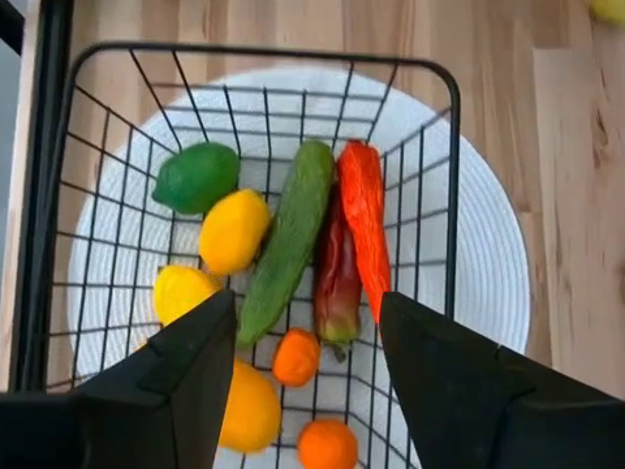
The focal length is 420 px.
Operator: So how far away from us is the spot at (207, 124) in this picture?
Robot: 14.1 inches
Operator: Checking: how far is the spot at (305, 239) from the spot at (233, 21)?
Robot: 8.4 inches
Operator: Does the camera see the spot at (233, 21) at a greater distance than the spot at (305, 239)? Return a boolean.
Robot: true
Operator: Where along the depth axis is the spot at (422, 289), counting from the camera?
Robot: 13.7 inches
